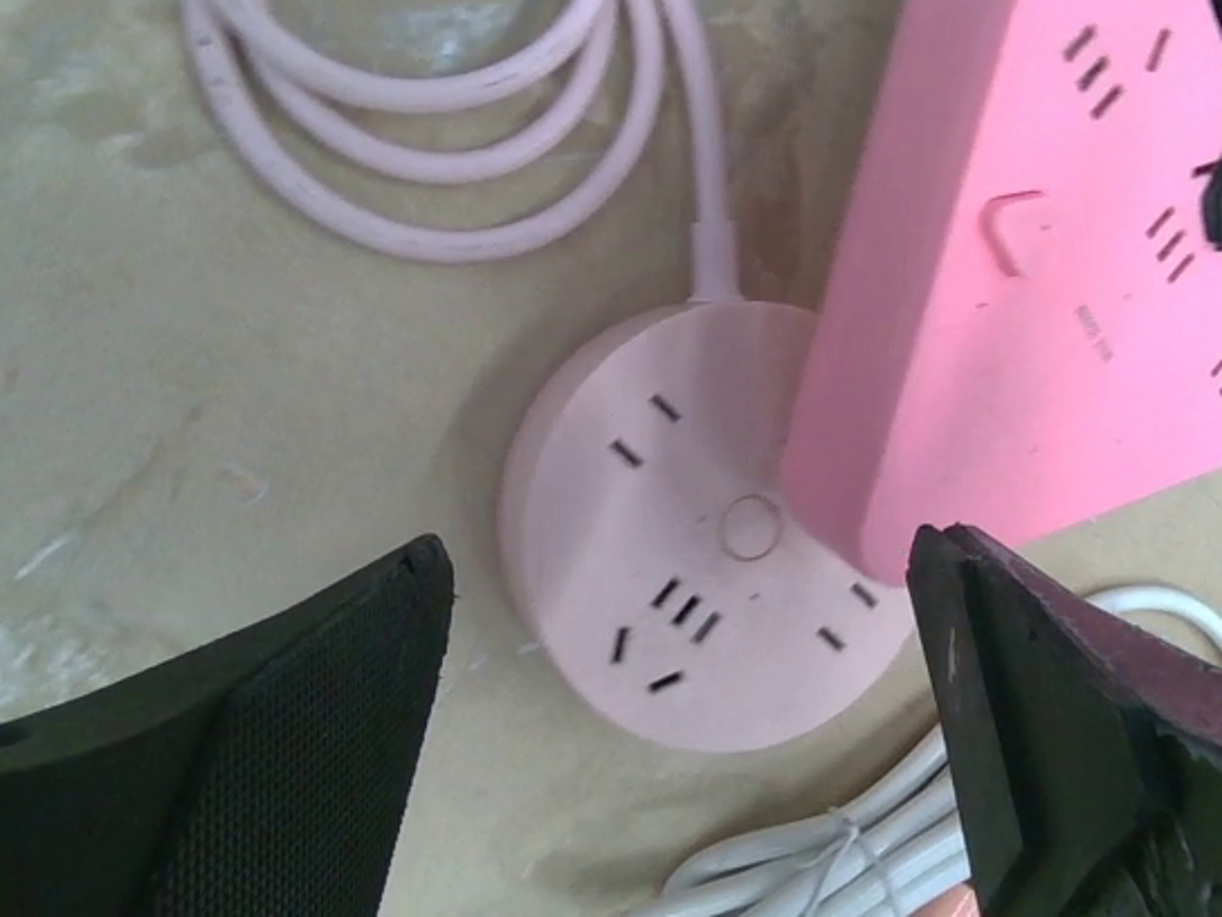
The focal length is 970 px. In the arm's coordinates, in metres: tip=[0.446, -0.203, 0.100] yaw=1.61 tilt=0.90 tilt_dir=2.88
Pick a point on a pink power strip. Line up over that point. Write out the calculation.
Pink power strip: pixel (1063, 356)
Spot straight below the gripper: (618, 503)
Error right in the picture: about 0.075 m
Error up in the picture: about 0.030 m
Picture right, in the arm's axes = (cos(yaw), sin(yaw)) = (cos(1.61), sin(1.61)) = (-0.039, 0.999)
Picture up, in the arm's axes = (-sin(yaw), cos(yaw)) = (-0.999, -0.039)
Move = error right * picture right + error up * picture up = 0.075 * (-0.039, 0.999) + 0.030 * (-0.999, -0.039) = (-0.033, 0.074) m
New position = tip + move = (0.446, -0.203) + (-0.033, 0.074) = (0.413, -0.129) m
Length of the move = sqrt((-0.033)^2 + 0.074^2) = 0.081 m
Lined up before moving (within 0.02 m)? 0.081 >= 0.02, so no
